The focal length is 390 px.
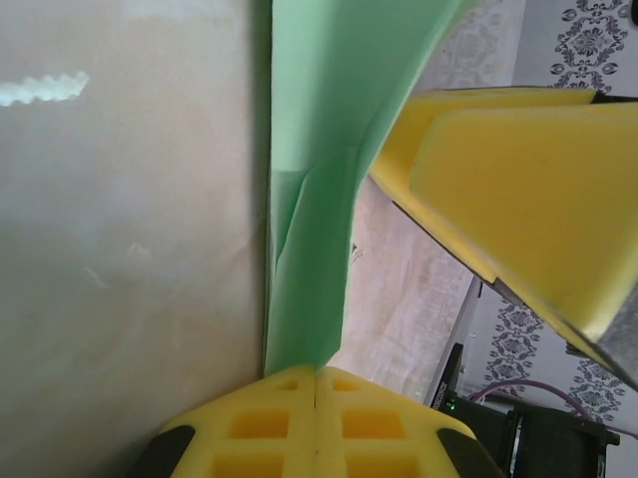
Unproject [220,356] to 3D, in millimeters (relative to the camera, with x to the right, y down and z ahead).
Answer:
(-18, 22, 76)

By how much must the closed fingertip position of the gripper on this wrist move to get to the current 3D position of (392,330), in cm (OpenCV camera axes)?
(3.8, 0.8, 9.5)

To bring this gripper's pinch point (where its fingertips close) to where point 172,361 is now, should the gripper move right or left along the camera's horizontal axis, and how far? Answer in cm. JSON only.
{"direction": "left", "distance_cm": 2.4}

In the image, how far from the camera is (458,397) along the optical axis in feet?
1.272

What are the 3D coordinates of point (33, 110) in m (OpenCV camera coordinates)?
(-0.029, -0.014, 0.040)

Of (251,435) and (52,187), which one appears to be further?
(251,435)

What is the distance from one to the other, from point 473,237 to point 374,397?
3.5 centimetres

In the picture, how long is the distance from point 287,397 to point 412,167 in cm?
4.9

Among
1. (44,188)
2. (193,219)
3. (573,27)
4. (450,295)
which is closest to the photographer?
(44,188)

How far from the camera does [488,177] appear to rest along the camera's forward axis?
63 mm

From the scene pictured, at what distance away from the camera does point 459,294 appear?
15.87 inches

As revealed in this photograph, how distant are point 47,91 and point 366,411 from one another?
67 millimetres

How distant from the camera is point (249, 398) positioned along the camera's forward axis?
0.240 ft

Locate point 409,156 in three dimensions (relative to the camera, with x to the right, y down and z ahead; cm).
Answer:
(1.9, -1.7, 7.7)

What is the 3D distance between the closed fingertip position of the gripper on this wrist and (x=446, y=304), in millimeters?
266

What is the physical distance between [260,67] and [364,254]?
7.8 centimetres

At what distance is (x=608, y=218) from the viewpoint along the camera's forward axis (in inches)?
2.13

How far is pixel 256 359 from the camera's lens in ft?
0.290

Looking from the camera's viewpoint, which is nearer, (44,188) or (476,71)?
(44,188)

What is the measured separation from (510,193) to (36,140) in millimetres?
64

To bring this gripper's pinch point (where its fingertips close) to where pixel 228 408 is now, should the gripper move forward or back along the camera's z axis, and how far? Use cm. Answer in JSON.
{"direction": "back", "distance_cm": 2.4}

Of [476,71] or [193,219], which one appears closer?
[193,219]

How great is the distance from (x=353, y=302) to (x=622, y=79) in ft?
1.815

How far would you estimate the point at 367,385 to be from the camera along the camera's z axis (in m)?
0.079

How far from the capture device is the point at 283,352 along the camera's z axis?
9.1 cm

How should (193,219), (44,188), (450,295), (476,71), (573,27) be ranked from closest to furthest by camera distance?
(44,188) < (193,219) < (476,71) < (450,295) < (573,27)

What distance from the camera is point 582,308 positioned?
5.6cm
